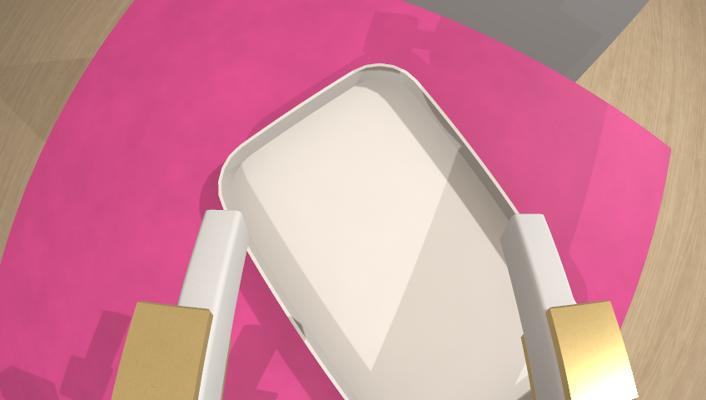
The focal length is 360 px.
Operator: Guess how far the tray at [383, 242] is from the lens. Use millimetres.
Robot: 234 mm
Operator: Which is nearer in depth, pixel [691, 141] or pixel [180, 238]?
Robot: pixel [180, 238]
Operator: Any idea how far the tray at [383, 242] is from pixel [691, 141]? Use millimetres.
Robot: 1574 mm
